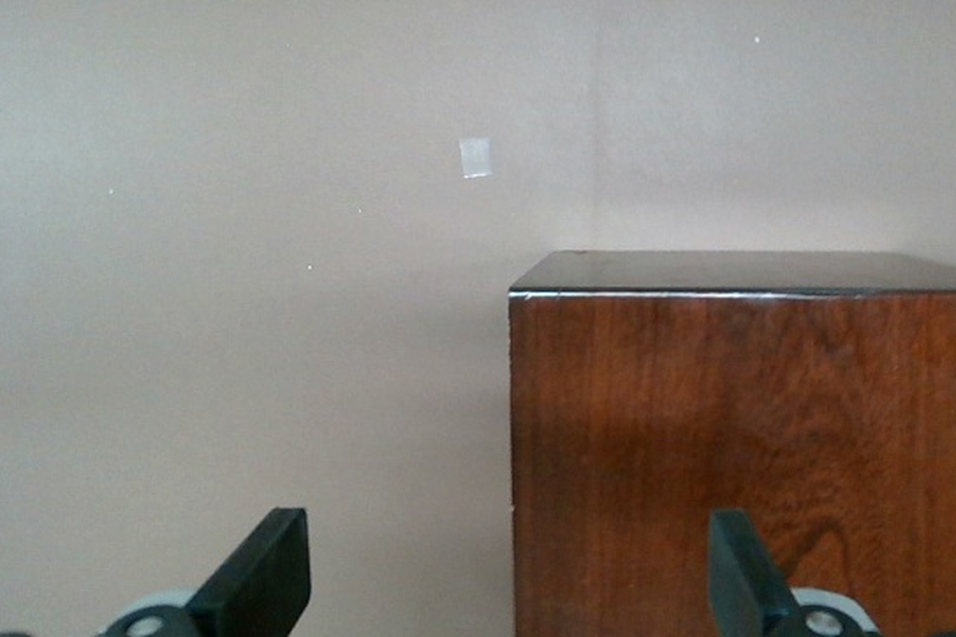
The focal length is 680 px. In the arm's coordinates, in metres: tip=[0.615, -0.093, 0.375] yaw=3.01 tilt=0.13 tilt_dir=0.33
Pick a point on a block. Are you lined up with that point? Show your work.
Block: at (856, 400)
Going straight down, the gripper lands at: (570, 353)
Gap right in the picture ≈ 0.136 m
Gap up in the picture ≈ -0.021 m
Picture right, in the arm's axes = (cos(yaw), sin(yaw)) = (cos(3.01), sin(3.01)) = (-0.991, 0.131)
Picture up, in the arm's axes = (-sin(yaw), cos(yaw)) = (-0.131, -0.991)
Move = gap right × picture right + gap up × picture up = 0.136 × (-0.991, 0.131) + (-0.021) × (-0.131, -0.991) = (-0.132, 0.039) m
New position = tip + move = (0.615, -0.093) + (-0.132, 0.039) = (0.483, -0.054) m
Distance to move = √((-0.132)² + 0.039²) = 0.138 m
Lined up (within 0.02 m)? 0.138 ≥ 0.02, so no
